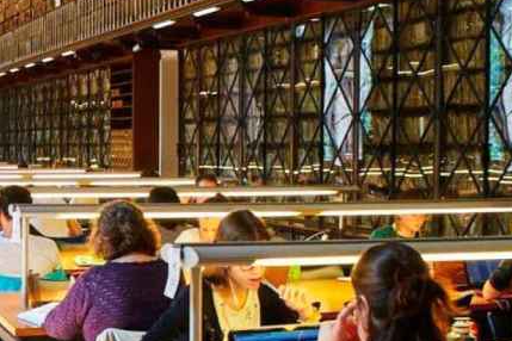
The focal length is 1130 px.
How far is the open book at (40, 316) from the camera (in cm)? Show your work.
Endpoints: (18, 318), (58, 304)
Actual size ≈ 16.6 cm
Apparent size = √((58 - 18)² + (318 - 304)²) = 42 px
Depth = focal length × actual size / apparent size = 1130 × 16.6 / 42 = 446.6 cm
